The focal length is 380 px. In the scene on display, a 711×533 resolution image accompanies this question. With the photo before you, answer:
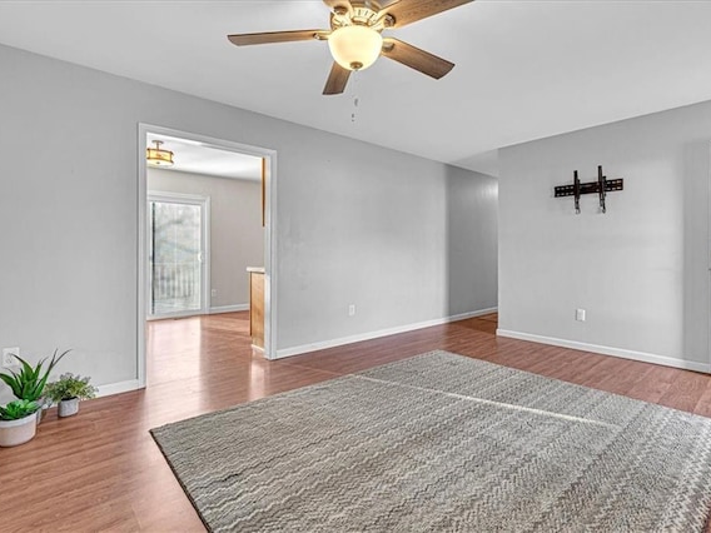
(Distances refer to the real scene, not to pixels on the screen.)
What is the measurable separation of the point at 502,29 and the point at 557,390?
2.63 meters

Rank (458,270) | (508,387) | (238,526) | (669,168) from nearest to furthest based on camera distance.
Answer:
(238,526) → (508,387) → (669,168) → (458,270)

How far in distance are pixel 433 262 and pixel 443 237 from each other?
1.57 ft

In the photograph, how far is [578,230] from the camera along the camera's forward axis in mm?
4322

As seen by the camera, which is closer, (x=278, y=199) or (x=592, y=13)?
(x=592, y=13)

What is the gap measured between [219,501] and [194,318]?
5.37 metres

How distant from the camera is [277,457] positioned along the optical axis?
2.02m

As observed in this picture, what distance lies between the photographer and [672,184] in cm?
364

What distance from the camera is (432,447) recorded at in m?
2.11

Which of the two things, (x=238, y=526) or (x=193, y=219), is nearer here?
(x=238, y=526)

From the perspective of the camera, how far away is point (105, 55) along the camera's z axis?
8.92 ft

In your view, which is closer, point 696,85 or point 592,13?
point 592,13

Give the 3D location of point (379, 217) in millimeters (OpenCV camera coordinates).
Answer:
(332, -661, 5046)

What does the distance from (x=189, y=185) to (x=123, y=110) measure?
12.7 ft

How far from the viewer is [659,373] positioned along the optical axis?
3.45 meters

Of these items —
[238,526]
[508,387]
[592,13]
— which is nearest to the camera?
[238,526]

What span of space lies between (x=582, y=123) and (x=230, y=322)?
556cm

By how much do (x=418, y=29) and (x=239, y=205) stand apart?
227 inches

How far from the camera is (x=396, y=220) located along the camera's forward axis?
5.26 metres

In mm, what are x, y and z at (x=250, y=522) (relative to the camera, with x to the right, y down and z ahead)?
(-418, 1029, 1527)

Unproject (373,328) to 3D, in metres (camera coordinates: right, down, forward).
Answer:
(0.25, 0.82, 5.00)

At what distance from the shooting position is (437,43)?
98.8 inches

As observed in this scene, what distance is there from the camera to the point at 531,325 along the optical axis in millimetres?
4777
